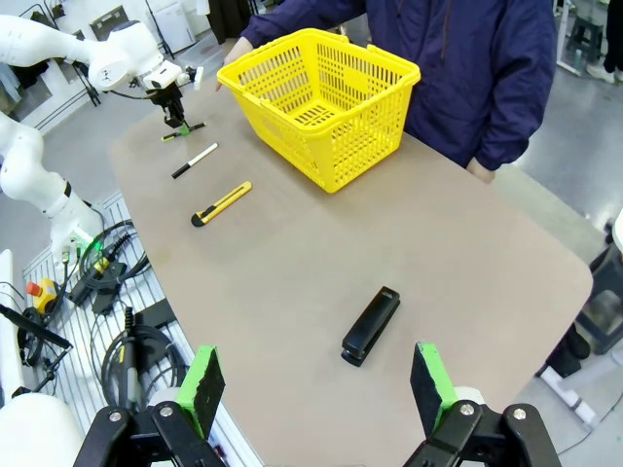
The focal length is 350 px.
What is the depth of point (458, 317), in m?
0.49
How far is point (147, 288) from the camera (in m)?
0.81
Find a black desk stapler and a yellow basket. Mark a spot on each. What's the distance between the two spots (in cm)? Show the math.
Black desk stapler: at (366, 330), depth ≈ 46.4 cm
Yellow basket: at (325, 99), depth ≈ 82.3 cm
Gap in the image plane ≈ 47.2 cm
Depth gap = 82.3 − 46.4 = 35.9 cm
Straight-line distance = √(gap in the image plane² + depth gap²) = √(47.2² + 35.9²) = 59.3 cm
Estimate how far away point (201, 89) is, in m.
1.03
